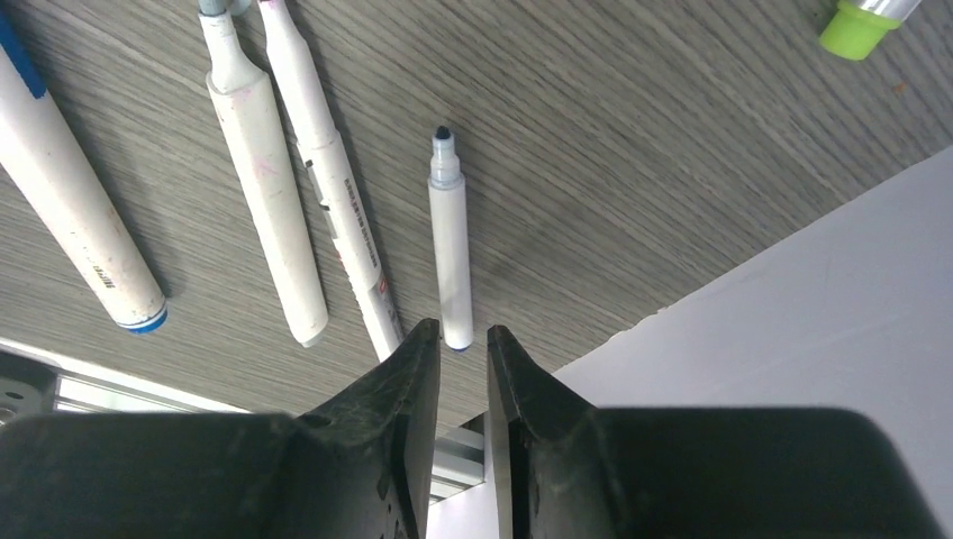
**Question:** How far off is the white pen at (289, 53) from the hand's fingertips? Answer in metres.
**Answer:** 0.09

